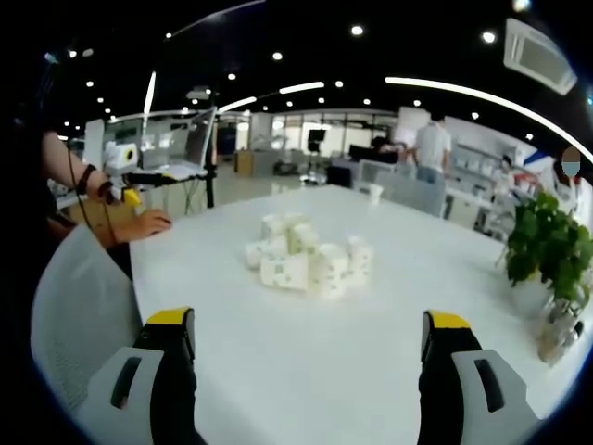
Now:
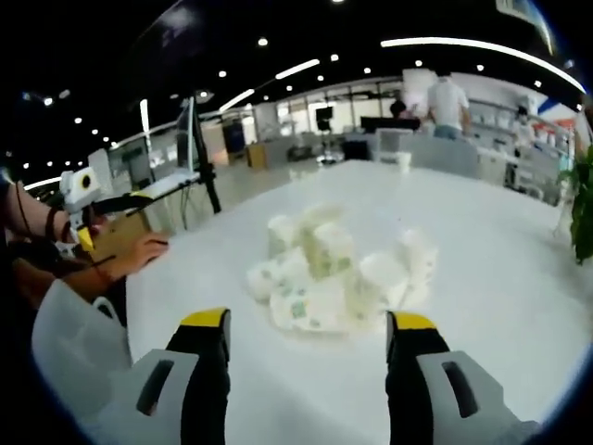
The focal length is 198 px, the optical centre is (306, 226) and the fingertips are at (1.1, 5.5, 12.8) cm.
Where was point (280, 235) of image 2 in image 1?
[271, 226]
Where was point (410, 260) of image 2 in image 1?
[351, 252]
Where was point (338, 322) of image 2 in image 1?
[302, 280]
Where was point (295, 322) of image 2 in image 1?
[275, 276]
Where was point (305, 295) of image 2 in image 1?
[284, 261]
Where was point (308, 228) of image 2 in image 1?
[290, 225]
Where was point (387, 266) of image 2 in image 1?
[335, 251]
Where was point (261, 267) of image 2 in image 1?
[256, 244]
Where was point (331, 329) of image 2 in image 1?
[297, 286]
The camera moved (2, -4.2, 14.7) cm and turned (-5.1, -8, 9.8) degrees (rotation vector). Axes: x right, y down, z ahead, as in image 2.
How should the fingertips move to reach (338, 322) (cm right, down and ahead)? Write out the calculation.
In image 1: (302, 280)
Lens distortion: too large to triangulate
Depth by eye ≈ 19.4 cm
Right of the camera ≈ 3.5 cm
Down from the camera ≈ 10.4 cm
Offset = (right, down, depth) − fingertips = (3.5, 10.4, 19.4) − (1.1, 5.5, 12.8) = (2.4, 4.9, 6.6) cm
If I closed now, would that point be between the fingertips? no
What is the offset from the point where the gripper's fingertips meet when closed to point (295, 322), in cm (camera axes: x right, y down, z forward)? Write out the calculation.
In image 1: (275, 276)
Lens distortion: too large to triangulate
Depth by eye ≈ 19.8 cm
Right of the camera ≈ -1.2 cm
Down from the camera ≈ 10.5 cm
Offset = (right, down, depth) − fingertips = (-1.2, 10.5, 19.8) − (1.1, 5.5, 12.8) = (-2.3, 5.0, 7.0) cm
If I closed now, would that point be between the fingertips? no
